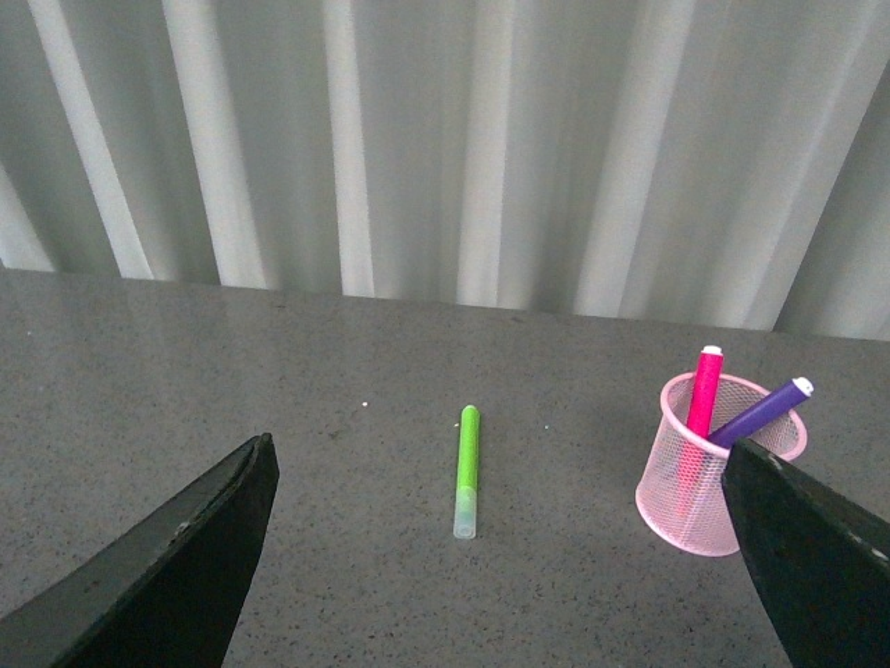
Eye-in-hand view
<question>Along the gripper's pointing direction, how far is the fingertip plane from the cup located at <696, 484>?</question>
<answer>Roughly 18.7 cm ahead of the tips.</answer>
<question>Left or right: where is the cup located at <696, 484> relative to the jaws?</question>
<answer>For the cup located at <696, 484>, it's right.</answer>
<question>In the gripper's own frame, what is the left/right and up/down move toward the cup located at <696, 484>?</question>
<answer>Go 15.5 cm right and 19.1 cm down.</answer>
